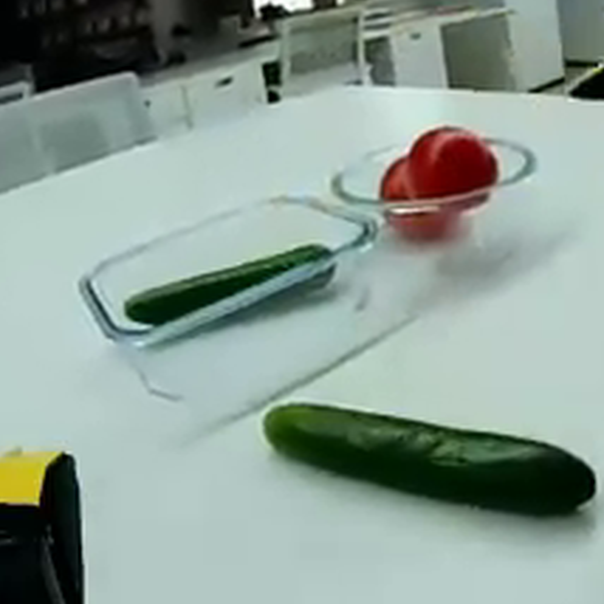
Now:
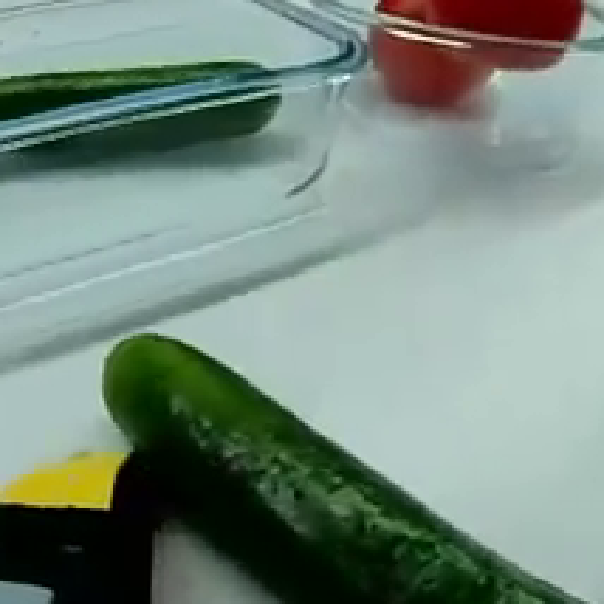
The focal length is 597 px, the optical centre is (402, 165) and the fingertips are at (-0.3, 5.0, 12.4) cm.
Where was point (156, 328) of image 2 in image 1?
[292, 396]
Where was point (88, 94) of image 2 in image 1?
[225, 283]
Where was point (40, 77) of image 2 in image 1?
[193, 279]
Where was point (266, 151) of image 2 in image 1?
[333, 293]
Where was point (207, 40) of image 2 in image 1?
[283, 236]
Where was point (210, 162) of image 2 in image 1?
[304, 306]
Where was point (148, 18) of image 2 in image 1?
[241, 230]
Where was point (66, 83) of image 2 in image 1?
[211, 279]
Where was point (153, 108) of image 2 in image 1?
[281, 285]
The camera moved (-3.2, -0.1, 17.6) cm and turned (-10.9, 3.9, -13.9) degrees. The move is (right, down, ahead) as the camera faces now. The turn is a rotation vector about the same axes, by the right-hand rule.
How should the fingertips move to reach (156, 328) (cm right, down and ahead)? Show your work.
In image 1: (292, 396)
Lens distortion: noticeable, but triangulation still works here
Without the rotation = (292, 396) rotated by (10.9, -3.9, 13.9) degrees = (219, 241)
Parallax in y = 241 - 328 = -87 px
Pixels from centre = 241 - 165 = 76 px
Depth = (focal length * move down - pixels from centre * move ahead) / parallax = (597 * (-0.1) - 76 * 17.6) / (-87) = (-59.7 - 1337.6) / (-87) = -1397.3 / (-87) = 16.1 cm
Right of the camera ≈ -7.3 cm
Down from the camera ≈ 4.8 cm
Offset = (right, down, depth) - fingertips = (-7.3, 4.8, 16.1) - (-0.3, 5.0, 12.4) = (-7.0, -0.2, 3.7) cm
Is that point where the fingertips would close? no
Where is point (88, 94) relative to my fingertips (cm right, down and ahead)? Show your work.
In image 1: (225, 283)
Lens distortion: too large to triangulate
Depth by eye ≈ 22.0 cm
Right of the camera ≈ -12.9 cm
Down from the camera ≈ -2.9 cm
Offset = (right, down, depth) - fingertips = (-12.9, -2.9, 22.0) - (-0.3, 5.0, 12.4) = (-12.6, -7.9, 9.6) cm
Is that point where the fingertips would close? no
